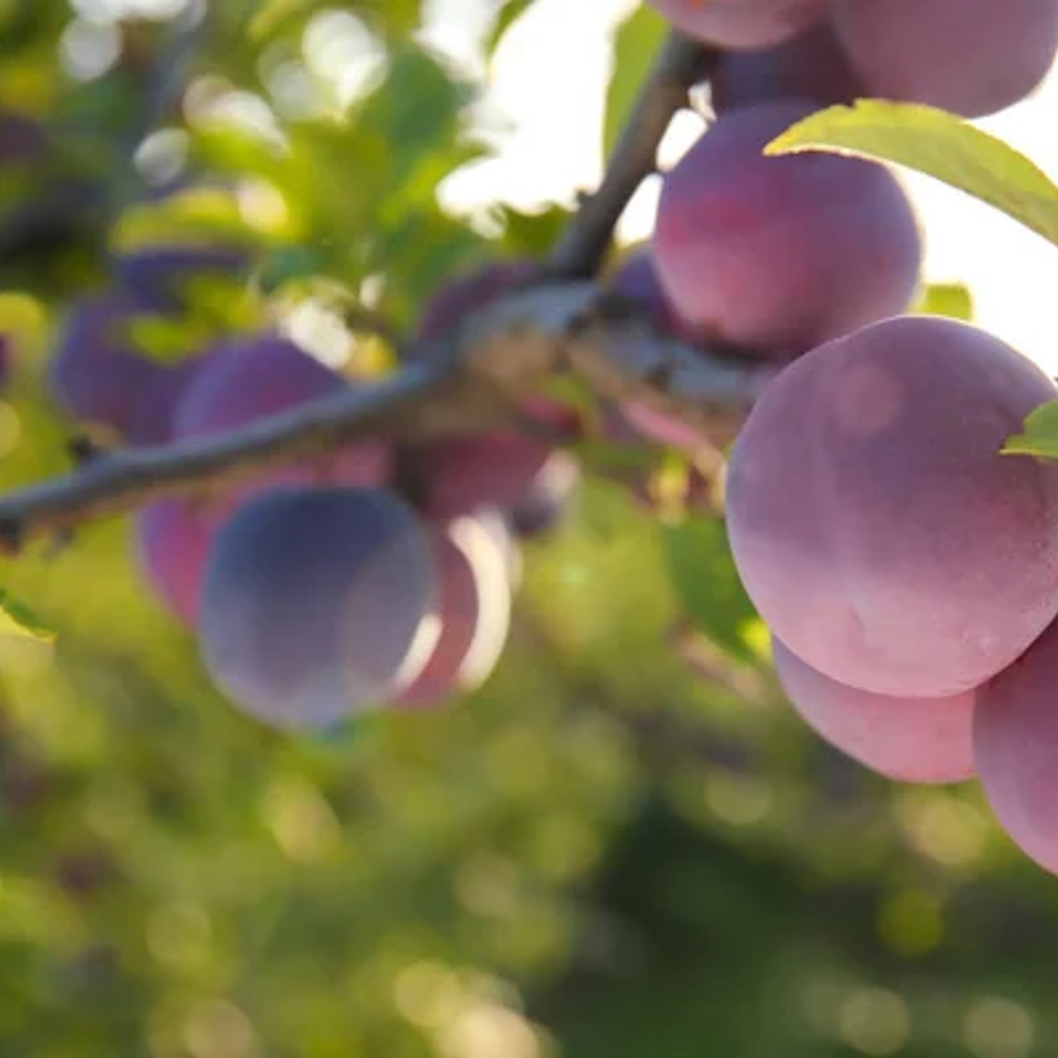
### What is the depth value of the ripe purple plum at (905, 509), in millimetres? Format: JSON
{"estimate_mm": 301}

